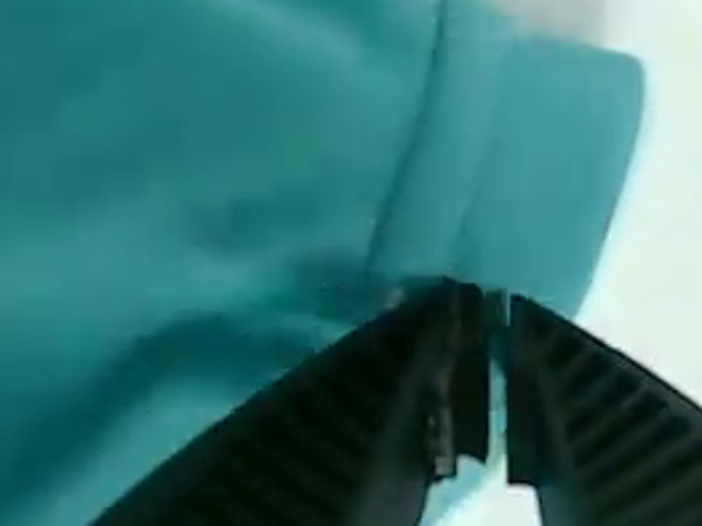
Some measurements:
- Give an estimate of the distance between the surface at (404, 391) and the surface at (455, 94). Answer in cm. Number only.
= 4.1
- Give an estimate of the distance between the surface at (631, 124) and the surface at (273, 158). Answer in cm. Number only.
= 4.3
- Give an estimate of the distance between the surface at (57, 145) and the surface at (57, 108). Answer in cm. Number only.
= 0.4
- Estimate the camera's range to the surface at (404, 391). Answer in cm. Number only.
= 11.5
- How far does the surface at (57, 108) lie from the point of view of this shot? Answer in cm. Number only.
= 14.1
